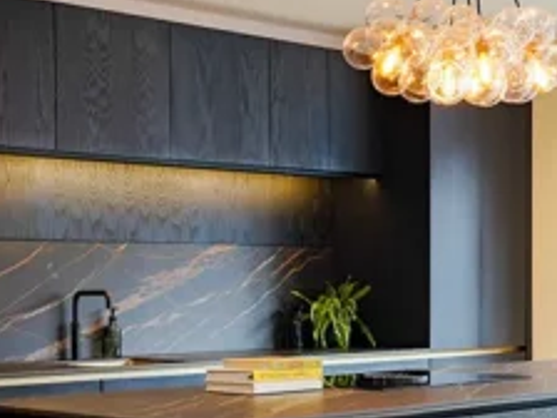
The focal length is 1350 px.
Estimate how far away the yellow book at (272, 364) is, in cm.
400.8
